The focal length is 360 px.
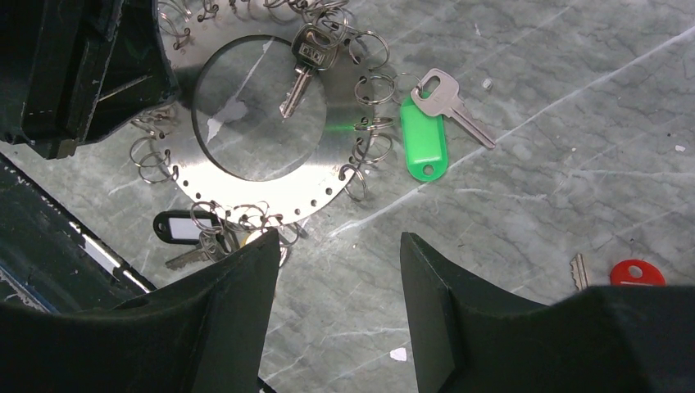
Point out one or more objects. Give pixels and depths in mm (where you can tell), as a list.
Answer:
- red-tagged key (635, 272): 178 mm
- black-tagged key (180, 228): 226 mm
- green-tagged key (424, 135): 193 mm
- keyring (270, 192)

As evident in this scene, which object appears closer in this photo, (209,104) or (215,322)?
(215,322)

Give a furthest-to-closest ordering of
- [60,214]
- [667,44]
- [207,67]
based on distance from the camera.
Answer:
[60,214], [207,67], [667,44]

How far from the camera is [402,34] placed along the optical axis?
19.5 cm

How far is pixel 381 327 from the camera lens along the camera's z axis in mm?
209

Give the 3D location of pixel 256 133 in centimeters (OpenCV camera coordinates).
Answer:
(-5.9, -3.7, 21.5)

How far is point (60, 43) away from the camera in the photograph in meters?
0.11

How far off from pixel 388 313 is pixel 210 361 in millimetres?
145

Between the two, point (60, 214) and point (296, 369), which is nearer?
point (296, 369)

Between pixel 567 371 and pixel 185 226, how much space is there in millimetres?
228

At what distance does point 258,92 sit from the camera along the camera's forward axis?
21.3cm

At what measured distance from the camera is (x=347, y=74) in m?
0.20

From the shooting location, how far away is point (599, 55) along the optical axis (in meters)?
0.18

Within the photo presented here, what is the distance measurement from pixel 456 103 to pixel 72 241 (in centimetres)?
26.9

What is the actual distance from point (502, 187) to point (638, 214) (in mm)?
68

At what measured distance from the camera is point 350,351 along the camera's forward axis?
21.3 cm

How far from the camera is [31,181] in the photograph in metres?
0.25

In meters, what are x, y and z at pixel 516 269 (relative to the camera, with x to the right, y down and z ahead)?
(0.089, 0.041, 0.193)
